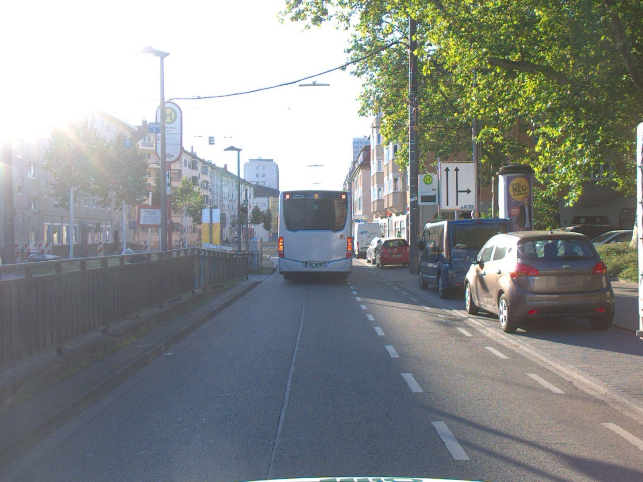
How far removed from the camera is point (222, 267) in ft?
59.4

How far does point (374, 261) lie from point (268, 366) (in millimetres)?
30540

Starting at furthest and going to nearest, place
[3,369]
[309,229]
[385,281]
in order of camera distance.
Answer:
[385,281], [309,229], [3,369]

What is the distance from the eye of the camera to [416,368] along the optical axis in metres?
7.81

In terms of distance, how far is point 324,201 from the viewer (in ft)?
70.8

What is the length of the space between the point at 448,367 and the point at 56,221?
185 feet

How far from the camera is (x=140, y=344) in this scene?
879 centimetres

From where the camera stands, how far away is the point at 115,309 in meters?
8.59

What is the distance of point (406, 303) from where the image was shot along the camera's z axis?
15.8 metres

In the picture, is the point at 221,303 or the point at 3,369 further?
the point at 221,303

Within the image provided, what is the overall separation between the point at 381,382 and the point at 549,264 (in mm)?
4560

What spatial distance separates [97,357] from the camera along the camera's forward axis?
24.4ft

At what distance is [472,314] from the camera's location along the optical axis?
13.1 metres

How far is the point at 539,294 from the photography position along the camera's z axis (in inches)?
400

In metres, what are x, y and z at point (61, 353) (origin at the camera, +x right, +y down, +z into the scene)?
(-2.71, 1.12, 6.84)

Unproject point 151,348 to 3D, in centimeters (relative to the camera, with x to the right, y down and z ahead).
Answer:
(-220, 133, 846)

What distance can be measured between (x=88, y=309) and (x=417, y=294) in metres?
11.9

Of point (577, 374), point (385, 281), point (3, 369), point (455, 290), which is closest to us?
point (3, 369)

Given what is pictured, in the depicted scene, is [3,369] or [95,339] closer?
[3,369]

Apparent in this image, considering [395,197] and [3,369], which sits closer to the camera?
[3,369]

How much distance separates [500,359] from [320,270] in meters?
13.4

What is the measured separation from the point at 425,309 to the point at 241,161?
11.3m

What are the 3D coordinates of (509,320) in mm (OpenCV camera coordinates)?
(3070, 1240, 10547)
